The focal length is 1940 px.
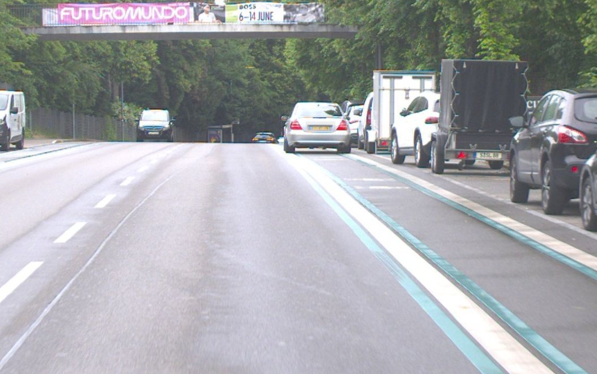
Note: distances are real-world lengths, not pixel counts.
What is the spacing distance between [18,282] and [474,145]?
21.9 metres

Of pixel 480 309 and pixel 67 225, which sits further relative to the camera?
pixel 67 225

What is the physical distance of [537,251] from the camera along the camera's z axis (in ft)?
60.9

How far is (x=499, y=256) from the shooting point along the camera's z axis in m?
17.9

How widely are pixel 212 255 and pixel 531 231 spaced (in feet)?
15.0

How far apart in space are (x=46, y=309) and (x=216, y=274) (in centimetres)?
280

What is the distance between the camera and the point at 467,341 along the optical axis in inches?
472

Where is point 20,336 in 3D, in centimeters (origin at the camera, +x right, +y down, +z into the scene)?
(-171, 91, 1193)

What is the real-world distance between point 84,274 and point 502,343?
194 inches

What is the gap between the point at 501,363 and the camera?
36.1 feet

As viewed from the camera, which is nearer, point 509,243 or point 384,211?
point 509,243

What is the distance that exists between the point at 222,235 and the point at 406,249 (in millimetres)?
2364

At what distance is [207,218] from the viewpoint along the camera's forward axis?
22750mm

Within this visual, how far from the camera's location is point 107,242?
1912cm

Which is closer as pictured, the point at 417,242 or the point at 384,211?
the point at 417,242

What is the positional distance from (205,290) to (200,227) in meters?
6.76

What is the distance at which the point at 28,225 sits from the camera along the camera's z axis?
862 inches

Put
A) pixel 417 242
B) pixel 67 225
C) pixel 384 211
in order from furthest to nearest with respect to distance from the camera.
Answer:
pixel 384 211
pixel 67 225
pixel 417 242

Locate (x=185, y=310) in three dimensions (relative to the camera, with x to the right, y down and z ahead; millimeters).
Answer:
(-787, 854, 13512)

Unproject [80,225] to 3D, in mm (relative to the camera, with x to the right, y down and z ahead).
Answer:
(-2443, 421, 21688)

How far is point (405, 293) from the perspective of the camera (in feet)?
49.0

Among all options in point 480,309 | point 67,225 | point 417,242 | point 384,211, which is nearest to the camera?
point 480,309

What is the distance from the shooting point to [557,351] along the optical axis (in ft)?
37.8
